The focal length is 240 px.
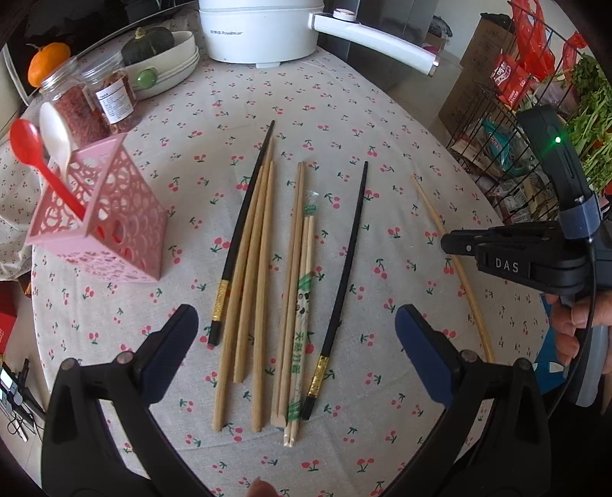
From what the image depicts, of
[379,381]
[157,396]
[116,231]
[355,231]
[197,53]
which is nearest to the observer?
[157,396]

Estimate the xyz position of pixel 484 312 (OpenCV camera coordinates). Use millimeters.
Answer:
(188, 72, 170)

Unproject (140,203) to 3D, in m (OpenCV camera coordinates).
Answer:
(-0.116, -0.027, 0.146)

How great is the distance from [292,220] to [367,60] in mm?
627

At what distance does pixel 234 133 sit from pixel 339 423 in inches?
11.92

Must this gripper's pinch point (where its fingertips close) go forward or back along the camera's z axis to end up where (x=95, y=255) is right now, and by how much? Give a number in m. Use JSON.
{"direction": "back", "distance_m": 0.020}

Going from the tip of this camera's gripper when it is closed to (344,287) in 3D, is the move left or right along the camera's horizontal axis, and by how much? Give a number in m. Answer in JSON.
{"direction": "right", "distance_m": 0.039}

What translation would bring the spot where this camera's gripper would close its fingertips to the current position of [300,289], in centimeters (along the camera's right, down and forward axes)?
(0.4, 0.2, 4.4)

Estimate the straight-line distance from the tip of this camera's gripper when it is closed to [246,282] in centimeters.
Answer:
5.6

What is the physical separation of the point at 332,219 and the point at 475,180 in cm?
32.8

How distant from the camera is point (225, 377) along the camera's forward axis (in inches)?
5.58

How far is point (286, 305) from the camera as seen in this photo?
0.561 feet

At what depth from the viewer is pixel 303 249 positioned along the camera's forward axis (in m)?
0.190

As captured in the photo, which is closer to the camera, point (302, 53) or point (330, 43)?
point (302, 53)

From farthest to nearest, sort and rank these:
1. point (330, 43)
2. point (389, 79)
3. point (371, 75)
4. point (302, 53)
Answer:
point (389, 79) → point (371, 75) → point (330, 43) → point (302, 53)

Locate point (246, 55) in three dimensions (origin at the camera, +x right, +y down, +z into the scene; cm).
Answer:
(-8.0, -30.2, 29.1)

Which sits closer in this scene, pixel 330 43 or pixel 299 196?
pixel 299 196

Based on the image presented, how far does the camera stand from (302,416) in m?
0.134

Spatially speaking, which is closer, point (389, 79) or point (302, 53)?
point (302, 53)

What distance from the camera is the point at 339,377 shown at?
15.1cm

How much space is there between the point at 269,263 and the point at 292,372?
8.7 cm

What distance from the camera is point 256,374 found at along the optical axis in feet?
0.476

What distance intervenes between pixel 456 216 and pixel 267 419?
0.887 ft

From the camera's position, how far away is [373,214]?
0.213m

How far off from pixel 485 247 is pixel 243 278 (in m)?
0.177

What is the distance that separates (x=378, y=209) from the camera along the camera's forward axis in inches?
8.52

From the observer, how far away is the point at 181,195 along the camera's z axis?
0.208 m
